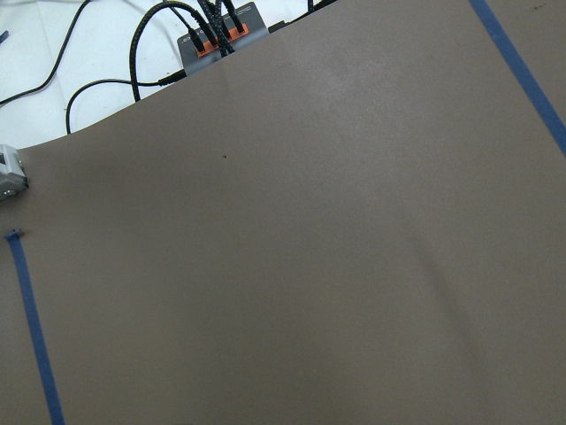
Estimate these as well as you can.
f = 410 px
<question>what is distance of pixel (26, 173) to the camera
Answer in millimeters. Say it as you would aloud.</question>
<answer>three hundred thirty-eight millimetres</answer>
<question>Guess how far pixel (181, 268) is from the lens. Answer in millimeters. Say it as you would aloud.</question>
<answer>three hundred millimetres</answer>
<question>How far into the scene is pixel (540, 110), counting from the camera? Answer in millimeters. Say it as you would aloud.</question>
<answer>two hundred seventy-seven millimetres</answer>
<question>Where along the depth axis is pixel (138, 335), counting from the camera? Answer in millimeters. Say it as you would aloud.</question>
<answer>two hundred ninety-six millimetres</answer>
